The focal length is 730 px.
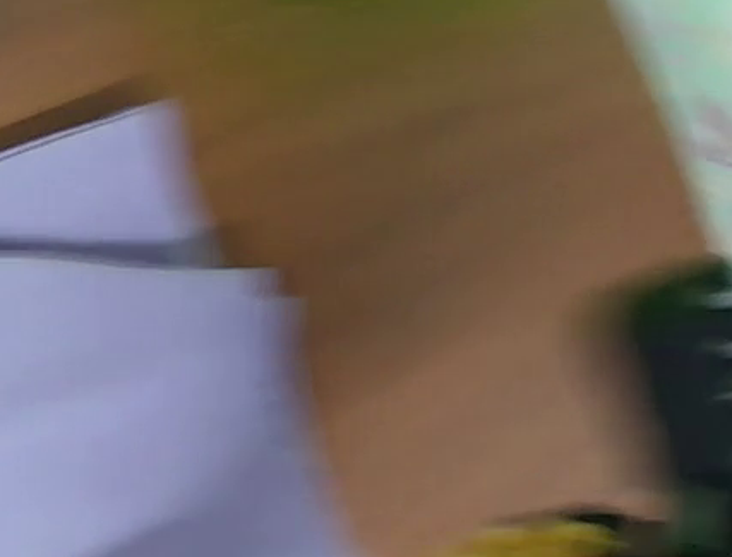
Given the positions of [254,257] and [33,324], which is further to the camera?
[254,257]

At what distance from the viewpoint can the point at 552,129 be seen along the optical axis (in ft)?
1.43

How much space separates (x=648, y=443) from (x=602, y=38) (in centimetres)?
40.4

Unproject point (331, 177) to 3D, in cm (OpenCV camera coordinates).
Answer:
(-1.7, -4.9, 35.3)

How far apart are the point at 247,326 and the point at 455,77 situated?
190 millimetres

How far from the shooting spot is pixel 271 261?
33.1 cm

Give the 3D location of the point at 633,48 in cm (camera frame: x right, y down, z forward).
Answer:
(20.3, -17.2, 49.5)

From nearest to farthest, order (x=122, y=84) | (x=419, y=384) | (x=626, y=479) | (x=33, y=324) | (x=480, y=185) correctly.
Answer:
1. (x=33, y=324)
2. (x=122, y=84)
3. (x=419, y=384)
4. (x=480, y=185)
5. (x=626, y=479)

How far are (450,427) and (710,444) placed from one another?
0.756ft

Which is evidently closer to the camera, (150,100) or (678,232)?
(150,100)

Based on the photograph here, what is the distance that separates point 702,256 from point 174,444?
15.88 inches

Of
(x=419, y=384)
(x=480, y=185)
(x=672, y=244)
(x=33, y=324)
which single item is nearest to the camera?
(x=33, y=324)

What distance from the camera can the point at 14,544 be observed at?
25.6 cm

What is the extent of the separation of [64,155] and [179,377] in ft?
0.36

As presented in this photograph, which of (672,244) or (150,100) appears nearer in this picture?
(150,100)

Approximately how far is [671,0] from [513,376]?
355 millimetres

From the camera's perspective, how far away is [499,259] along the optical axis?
1.307 ft

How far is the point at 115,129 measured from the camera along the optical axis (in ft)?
0.99

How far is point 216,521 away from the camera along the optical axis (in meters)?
0.30

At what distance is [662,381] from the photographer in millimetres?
143

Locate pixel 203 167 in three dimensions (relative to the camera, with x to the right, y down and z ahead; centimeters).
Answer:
(-7.4, -5.1, 32.2)

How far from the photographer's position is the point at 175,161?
1.034 feet

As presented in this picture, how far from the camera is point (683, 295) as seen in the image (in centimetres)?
15.7
